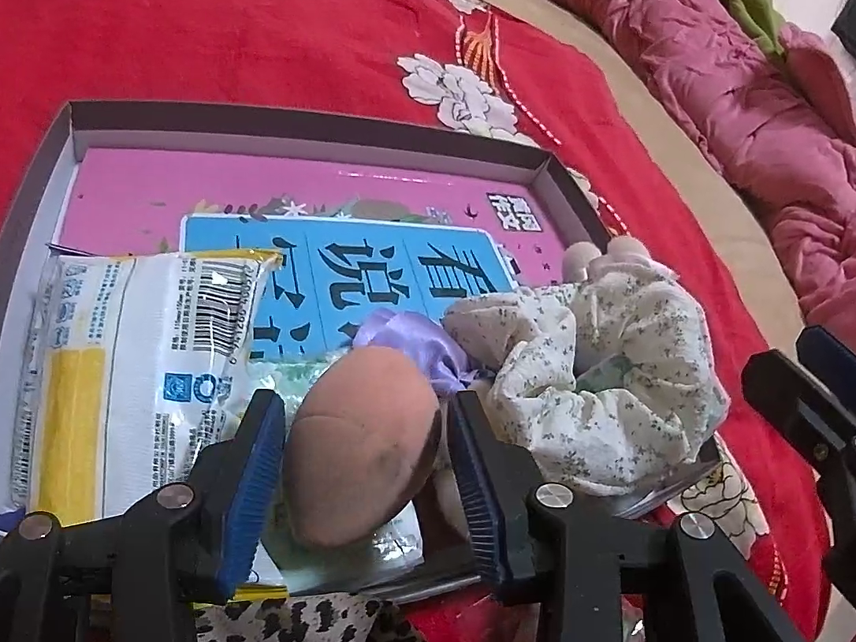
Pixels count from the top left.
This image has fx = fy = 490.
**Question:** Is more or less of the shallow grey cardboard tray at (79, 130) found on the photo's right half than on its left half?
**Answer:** less

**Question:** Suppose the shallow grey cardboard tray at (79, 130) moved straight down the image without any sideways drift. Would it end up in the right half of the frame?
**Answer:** no

